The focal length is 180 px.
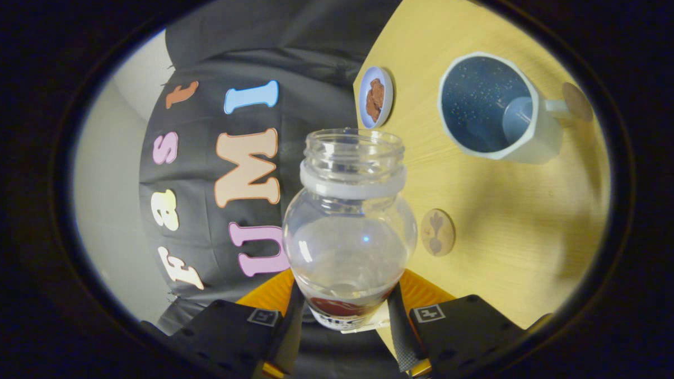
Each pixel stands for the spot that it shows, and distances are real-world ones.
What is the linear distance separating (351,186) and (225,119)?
35.62 inches

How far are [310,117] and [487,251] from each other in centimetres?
78.6

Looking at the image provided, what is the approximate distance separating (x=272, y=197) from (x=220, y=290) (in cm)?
69.0

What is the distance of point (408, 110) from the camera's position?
327 millimetres

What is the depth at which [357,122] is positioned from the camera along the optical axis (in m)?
0.725

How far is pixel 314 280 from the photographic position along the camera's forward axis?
75 millimetres

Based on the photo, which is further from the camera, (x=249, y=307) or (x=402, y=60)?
(x=402, y=60)

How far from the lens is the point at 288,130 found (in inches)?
28.52

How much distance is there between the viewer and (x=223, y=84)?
676 millimetres

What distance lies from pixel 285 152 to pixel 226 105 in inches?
17.55

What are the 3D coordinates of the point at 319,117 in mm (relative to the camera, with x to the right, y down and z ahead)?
(-77, -358, 736)

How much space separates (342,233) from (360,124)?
0.675m

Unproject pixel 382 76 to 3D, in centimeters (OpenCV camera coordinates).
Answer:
(10.7, -32.3, 36.3)

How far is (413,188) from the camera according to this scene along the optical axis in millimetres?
357

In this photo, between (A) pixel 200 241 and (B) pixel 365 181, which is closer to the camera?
(B) pixel 365 181

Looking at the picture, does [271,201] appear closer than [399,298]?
No

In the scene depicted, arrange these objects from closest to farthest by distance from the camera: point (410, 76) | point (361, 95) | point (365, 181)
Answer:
point (365, 181) < point (410, 76) < point (361, 95)

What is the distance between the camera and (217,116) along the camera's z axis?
2.240ft

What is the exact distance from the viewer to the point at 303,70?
0.716m

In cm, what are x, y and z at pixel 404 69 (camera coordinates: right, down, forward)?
(13.9, -29.9, 29.4)

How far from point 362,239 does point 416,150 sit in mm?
318

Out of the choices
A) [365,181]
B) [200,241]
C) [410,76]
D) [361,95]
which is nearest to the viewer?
[365,181]

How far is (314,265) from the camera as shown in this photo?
0.073 meters
